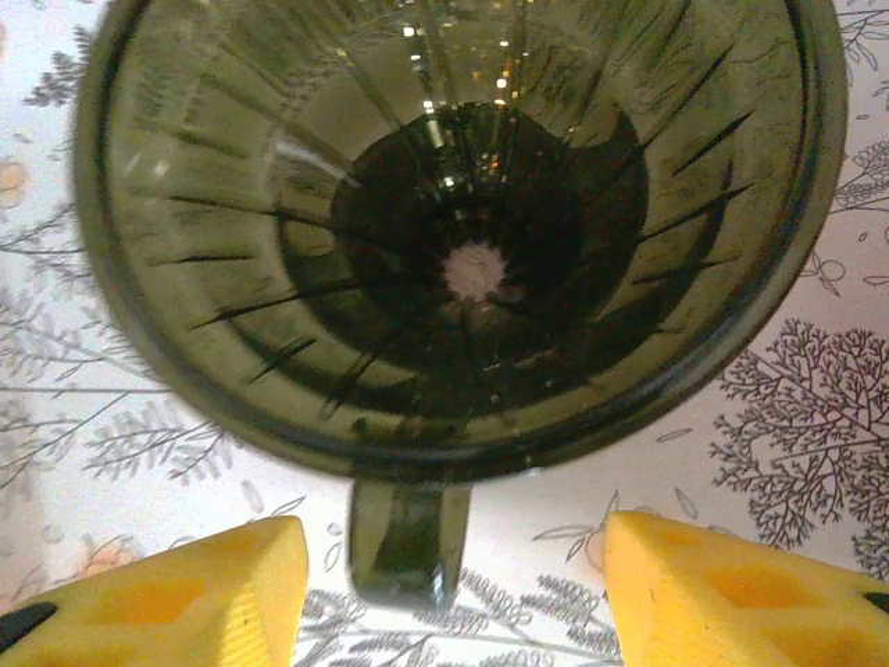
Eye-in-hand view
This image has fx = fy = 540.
**Question:** To center the gripper's aim on the dark green dripper seen at (x=459, y=223), which vertical direction in the camera picture? Tell me briefly.
**Answer:** Up in the wrist-cam view.

**Question:** Would moving the gripper 14 centimeters in its pointing direction leave it still before the dark green dripper seen at (x=459, y=223)?
**Answer:** no

**Question:** sideways move needed to align with the dark green dripper seen at (x=459, y=223) (cm)? Tell me briefly.
**Answer:** Around 0.2 centimeters right.

